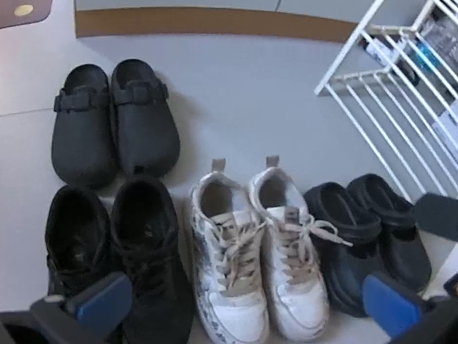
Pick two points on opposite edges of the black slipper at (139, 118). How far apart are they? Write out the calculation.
Physical span ≈ 10.6 cm
Edge pixels: (112, 125), (170, 112)
Apparent span = √((170 - 112)² + (125 - 112)²) = 59 px
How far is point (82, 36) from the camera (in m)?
0.733
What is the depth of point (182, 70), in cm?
76.0
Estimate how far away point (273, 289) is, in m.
0.522
